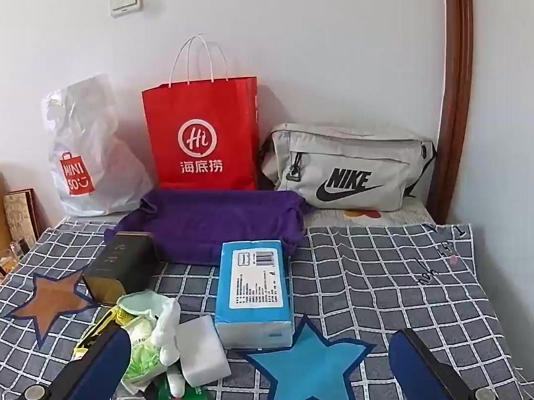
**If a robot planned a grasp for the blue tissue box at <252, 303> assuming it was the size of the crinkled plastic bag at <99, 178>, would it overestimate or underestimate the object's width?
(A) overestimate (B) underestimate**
A

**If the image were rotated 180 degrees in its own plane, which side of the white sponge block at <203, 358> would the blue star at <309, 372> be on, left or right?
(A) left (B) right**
A

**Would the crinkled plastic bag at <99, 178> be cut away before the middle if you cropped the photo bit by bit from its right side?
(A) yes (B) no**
B

